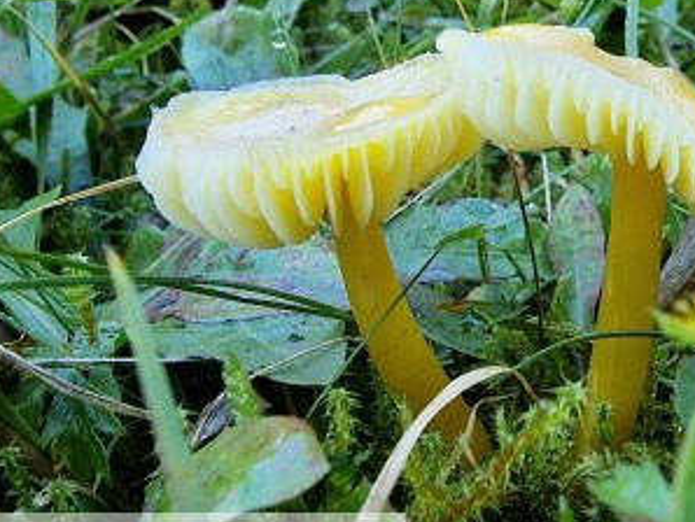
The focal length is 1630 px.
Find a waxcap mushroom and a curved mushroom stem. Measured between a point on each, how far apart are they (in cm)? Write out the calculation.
Waxcap mushroom: pixel (642, 157), depth ≈ 18.9 cm
Curved mushroom stem: pixel (628, 299), depth ≈ 19.7 cm
Gap in the image plane ≈ 1.7 cm
Depth gap = 19.7 − 18.9 = 0.8 cm
Distance = √(gap in the image plane² + depth gap²) = √(1.7² + 0.8²) = 1.9 cm
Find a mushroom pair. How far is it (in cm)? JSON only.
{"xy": [437, 129], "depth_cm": 18.6}
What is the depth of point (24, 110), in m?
0.264
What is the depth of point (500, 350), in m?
0.213
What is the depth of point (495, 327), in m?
0.215
